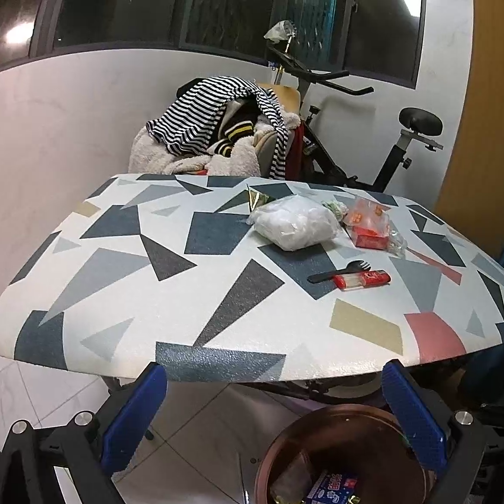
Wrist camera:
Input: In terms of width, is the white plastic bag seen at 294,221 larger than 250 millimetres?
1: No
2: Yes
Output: 1
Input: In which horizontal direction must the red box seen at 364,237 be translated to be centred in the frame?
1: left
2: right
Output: 1
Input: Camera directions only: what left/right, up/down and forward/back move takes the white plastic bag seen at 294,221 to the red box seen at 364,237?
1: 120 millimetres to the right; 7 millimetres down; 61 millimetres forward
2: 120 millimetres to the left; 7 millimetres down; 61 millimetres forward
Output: 1
